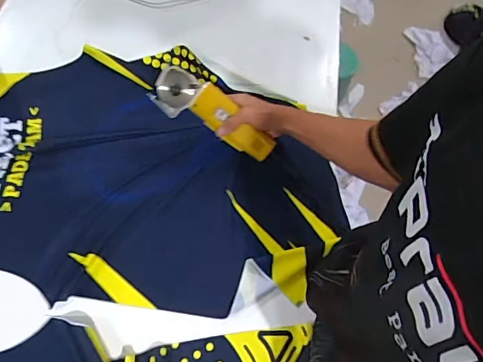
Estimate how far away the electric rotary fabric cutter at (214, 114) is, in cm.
73.5
